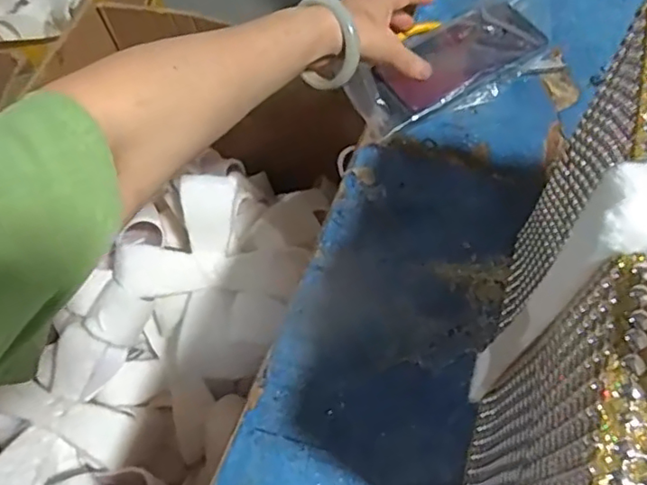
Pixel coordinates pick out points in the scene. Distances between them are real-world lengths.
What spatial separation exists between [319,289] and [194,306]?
0.403 m

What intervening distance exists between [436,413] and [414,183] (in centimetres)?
21.3

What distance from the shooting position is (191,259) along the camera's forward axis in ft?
2.809

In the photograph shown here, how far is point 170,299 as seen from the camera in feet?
2.813

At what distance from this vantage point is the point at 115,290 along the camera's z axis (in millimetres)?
839

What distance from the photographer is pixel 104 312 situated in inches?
32.97

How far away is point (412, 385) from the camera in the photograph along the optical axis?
46.2 cm

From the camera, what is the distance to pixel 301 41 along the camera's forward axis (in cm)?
45.4

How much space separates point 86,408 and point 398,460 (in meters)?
0.572

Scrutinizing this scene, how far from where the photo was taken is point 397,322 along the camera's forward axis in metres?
0.491

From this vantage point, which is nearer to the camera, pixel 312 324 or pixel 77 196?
pixel 77 196

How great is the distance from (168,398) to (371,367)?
552mm

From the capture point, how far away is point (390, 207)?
546 mm

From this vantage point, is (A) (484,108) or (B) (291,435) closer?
(B) (291,435)

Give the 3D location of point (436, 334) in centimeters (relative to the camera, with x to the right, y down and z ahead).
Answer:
(9.2, 7.5, 48.3)

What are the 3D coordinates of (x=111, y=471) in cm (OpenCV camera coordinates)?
(-29.2, 31.6, 82.3)

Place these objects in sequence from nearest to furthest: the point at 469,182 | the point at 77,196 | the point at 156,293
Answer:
the point at 77,196 → the point at 469,182 → the point at 156,293

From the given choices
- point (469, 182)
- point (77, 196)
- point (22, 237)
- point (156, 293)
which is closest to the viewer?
point (22, 237)

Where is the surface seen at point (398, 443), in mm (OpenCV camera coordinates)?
(56, 151, 442)

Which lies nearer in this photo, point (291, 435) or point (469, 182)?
point (291, 435)

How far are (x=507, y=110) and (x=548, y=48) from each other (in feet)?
0.275

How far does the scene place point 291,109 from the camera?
43.42 inches

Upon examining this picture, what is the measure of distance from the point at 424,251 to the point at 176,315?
46.4 centimetres
